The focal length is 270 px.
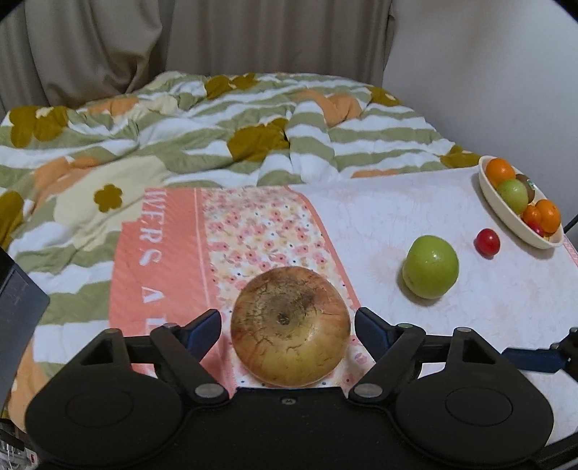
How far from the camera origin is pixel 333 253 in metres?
0.240

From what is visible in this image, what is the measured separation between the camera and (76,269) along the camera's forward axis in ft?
1.325

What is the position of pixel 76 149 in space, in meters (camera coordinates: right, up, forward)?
(-0.597, 0.289, 0.537)

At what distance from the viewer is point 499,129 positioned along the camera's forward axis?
0.701m

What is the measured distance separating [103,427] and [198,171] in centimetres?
59.8

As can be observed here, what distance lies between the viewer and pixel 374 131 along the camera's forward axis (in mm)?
776

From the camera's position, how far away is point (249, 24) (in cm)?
89.0

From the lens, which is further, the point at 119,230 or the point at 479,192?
the point at 119,230

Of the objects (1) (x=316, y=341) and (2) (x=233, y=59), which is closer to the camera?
(1) (x=316, y=341)

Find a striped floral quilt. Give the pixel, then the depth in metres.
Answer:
(216, 119), 0.716 metres

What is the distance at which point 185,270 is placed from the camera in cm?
20.9

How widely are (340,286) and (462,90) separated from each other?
1.102 metres

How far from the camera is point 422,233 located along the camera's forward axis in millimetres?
269

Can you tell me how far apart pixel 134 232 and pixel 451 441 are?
26.7 cm

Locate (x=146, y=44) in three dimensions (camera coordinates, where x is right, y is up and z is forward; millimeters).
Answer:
(-553, 799, 694)

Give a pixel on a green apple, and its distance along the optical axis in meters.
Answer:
(430, 266), 0.191 meters

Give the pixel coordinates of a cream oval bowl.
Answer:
[485, 184]

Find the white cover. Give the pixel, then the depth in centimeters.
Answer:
(379, 216), 27.5 centimeters

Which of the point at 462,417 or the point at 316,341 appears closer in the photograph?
the point at 462,417

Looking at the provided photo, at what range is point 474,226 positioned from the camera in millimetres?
289

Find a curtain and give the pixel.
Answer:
(108,43)

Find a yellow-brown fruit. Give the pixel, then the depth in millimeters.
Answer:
(289, 325), 131 millimeters

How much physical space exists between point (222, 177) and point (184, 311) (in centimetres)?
43.8
